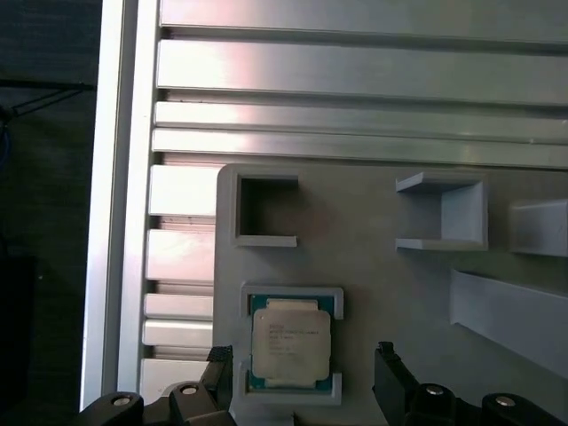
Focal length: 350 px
The actual distance between the grey fixture seen at (373, 293) and the point at (19, 239) is close to 122.7 centimeters.
Looking through the camera, the grey fixture seen at (373, 293) is about 20.9 centimeters away.
Seen from the camera, the point at (163, 405) lies at a depth of 10.5 centimeters.
The camera sees the cpu seen at (291, 343) at a depth of 19.3 centimeters.
The distance from the camera to the point at (540, 249) is 18.7 centimeters.
The actual distance between the point at (382, 326) and the cpu seen at (291, 343) is close to 5.7 centimeters.
Measured point to point, the point at (358, 193) and the point at (540, 249) are 10.1 centimeters apart.
From the viewpoint of this photo, the point at (358, 193) is 21.1 centimeters away.
